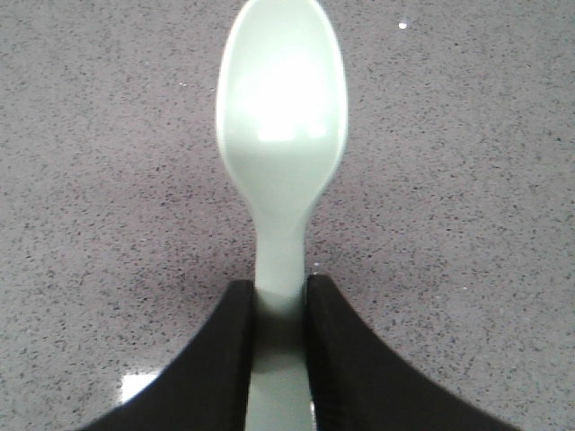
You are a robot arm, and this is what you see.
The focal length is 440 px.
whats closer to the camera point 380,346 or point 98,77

point 380,346

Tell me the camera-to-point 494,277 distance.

33.6 cm

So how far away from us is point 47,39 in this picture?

36.8 cm

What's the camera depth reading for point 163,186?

34.0 cm

